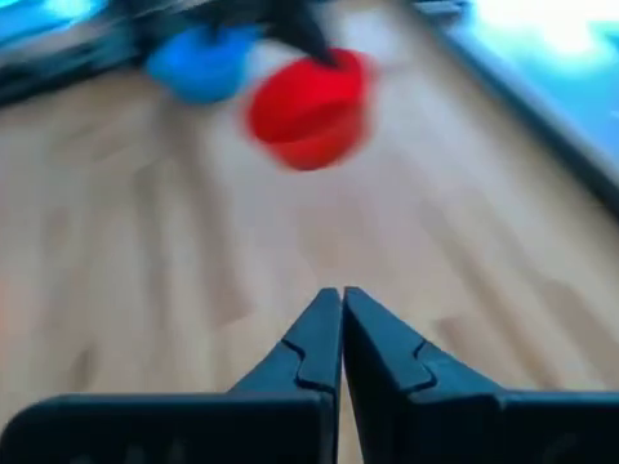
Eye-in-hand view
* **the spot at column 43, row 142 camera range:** 54.3 cm
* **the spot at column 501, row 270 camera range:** 35.2 cm
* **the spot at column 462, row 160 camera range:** 42.5 cm
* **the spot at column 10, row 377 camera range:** 35.8 cm
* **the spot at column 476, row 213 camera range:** 38.7 cm
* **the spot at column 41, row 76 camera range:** 60.3 cm
